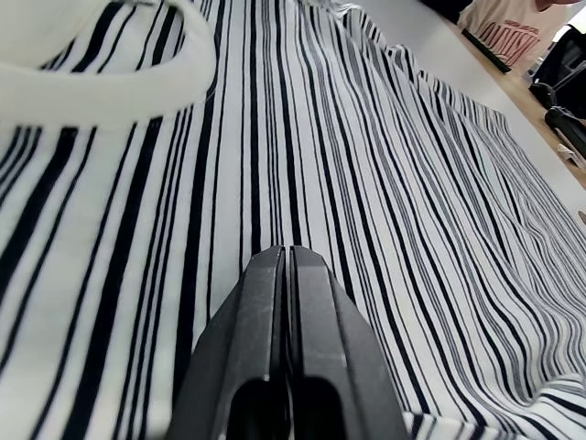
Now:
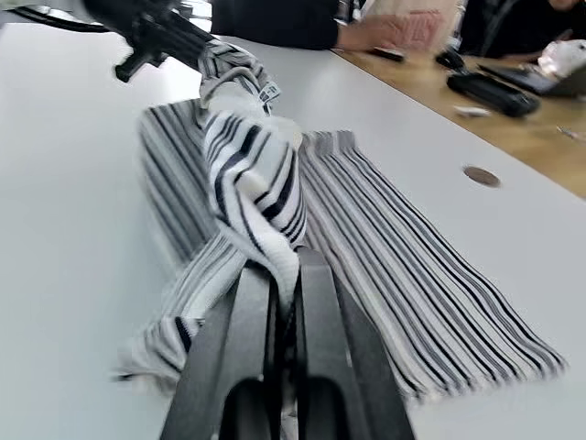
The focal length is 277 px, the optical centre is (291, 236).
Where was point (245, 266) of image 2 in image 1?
on the gripper
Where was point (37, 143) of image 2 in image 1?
out of view
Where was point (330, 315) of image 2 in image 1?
on the gripper
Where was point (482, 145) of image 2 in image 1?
[585, 194]
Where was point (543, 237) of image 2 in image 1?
out of view
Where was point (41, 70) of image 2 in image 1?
out of view
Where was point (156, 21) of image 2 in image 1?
out of view
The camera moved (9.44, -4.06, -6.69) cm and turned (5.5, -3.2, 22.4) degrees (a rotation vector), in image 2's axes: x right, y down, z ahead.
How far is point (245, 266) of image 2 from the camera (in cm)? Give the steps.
Match in image 1: it moves with the camera, so can't triangulate
Depth by eye ≈ 7.5 cm
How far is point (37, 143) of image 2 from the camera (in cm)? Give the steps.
Match in image 1: out of view, so can't triangulate
Depth by eye ≈ 29.3 cm
